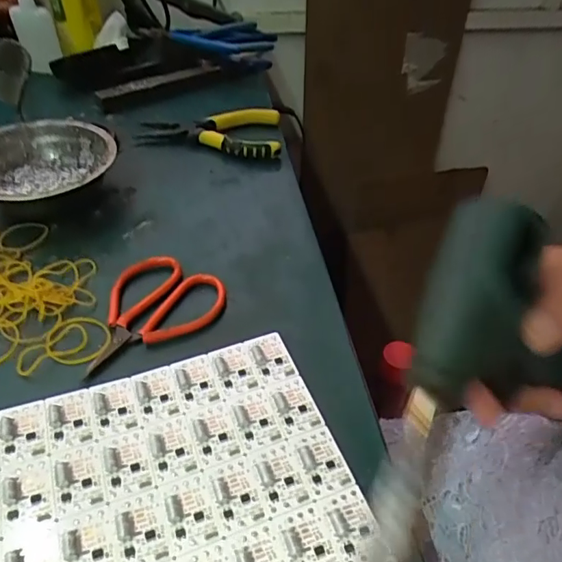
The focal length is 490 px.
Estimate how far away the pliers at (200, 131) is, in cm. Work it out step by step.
Edge pixels: (137, 141), (280, 141)
Real size across the line of sight ~ 13.9 cm
Size in the image = 280 - 137 = 143 px
Depth = focal length * real size / size in the image = 490 * 13.9 / 143 = 47.6 cm
